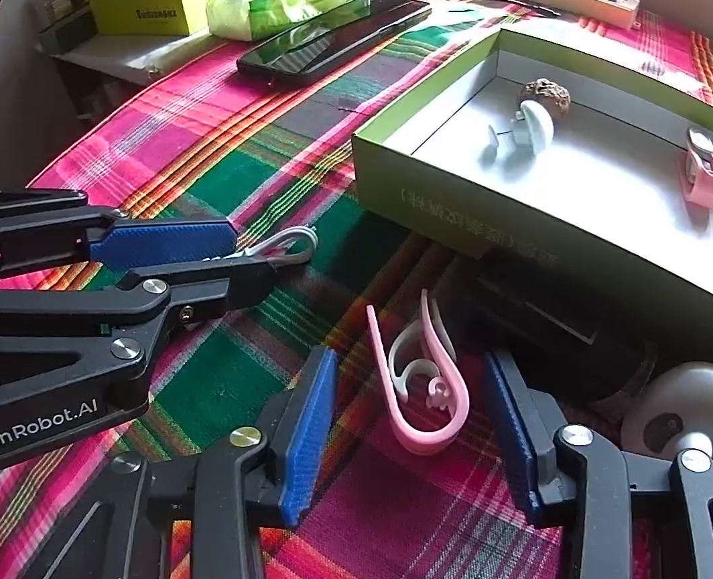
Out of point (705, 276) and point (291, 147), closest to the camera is point (705, 276).
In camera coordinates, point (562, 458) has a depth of 7 centimetres.
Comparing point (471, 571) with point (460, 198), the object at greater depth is point (460, 198).
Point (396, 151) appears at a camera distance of 13 centimetres.
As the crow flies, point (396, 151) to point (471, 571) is 13 centimetres.
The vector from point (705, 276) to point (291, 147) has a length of 21 centimetres.
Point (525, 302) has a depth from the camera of 12 centimetres.
